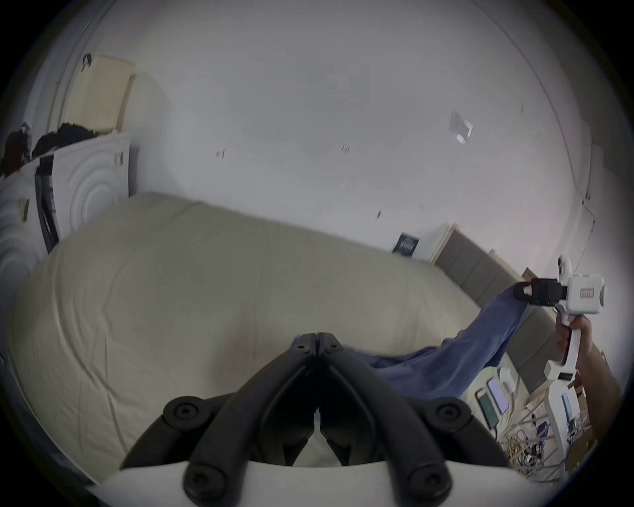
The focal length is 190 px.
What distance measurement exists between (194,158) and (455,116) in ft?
5.285

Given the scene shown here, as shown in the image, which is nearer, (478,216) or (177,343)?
(177,343)

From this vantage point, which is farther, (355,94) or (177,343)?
(355,94)

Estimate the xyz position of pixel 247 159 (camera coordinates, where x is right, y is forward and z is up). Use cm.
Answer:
(-36.5, 86.0, 49.5)

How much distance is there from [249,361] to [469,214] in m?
1.617

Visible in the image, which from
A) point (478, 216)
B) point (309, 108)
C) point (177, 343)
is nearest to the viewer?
point (177, 343)

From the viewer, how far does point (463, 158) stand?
0.906 meters

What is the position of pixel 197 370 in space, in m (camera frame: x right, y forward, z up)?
(-0.247, 0.288, -0.242)

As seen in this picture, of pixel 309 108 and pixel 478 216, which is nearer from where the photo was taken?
pixel 309 108

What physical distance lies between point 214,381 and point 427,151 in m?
1.373

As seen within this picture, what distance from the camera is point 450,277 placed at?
1.062 m

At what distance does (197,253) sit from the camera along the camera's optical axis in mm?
616

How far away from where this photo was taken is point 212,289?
0.500 m

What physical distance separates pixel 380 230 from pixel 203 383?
1.131m

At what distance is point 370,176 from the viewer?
958mm

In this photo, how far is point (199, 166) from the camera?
837 millimetres

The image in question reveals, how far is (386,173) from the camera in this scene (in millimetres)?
955

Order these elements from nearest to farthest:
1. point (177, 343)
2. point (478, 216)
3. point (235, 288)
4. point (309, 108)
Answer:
point (177, 343) < point (235, 288) < point (309, 108) < point (478, 216)

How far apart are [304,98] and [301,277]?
869mm

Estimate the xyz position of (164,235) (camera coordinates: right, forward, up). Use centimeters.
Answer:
(-64.8, 62.4, 8.0)

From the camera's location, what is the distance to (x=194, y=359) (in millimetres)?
306

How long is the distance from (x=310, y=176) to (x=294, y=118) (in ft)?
1.057

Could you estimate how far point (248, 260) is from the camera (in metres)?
0.693
